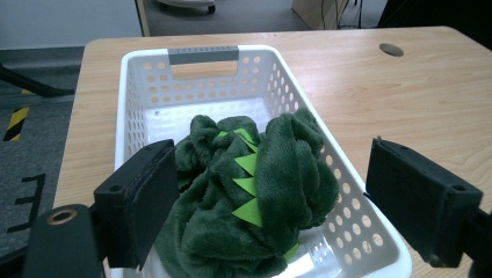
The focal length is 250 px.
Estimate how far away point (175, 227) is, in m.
0.185
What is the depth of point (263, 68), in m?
0.316
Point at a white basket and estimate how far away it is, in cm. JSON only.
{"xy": [354, 247], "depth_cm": 20.0}
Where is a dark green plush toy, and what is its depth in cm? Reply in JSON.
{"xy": [259, 188], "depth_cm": 15.7}
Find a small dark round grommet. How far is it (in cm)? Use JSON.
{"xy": [388, 49], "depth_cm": 49.4}
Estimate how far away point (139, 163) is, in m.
0.077
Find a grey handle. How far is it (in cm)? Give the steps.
Location: (217, 53)
Endpoints: (170, 57), (238, 53)
Span in the image = √((238 − 170)² + (57 − 53)²) = 68 px
Physical span ≈ 7.7 cm
Distance from the camera = focal length × physical span ÷ span in the image = 250 × 7.7 ÷ 68 = 28.3 cm
